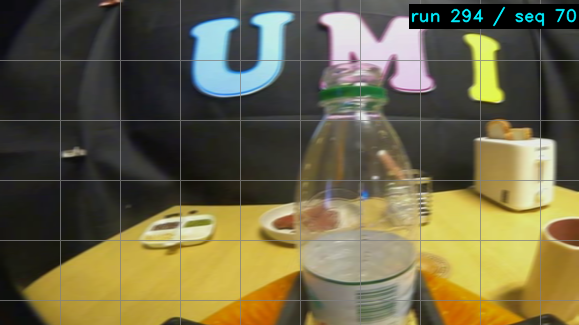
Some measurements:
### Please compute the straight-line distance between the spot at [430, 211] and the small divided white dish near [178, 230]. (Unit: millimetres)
about 513 millimeters

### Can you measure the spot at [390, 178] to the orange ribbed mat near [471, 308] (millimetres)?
about 77 millimeters

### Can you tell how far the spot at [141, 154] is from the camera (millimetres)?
about 719 millimeters

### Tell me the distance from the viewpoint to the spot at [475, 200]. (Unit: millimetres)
about 468 millimeters

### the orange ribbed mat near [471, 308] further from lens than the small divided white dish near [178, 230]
no

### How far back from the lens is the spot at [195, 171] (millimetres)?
about 710 millimeters

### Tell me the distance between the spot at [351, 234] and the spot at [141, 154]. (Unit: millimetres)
about 797 millimeters

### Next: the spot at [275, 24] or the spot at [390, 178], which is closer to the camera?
the spot at [390, 178]

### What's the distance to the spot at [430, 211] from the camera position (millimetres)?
about 453 millimeters

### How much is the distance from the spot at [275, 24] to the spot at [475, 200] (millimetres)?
about 751 millimeters

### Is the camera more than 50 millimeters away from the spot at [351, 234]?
yes

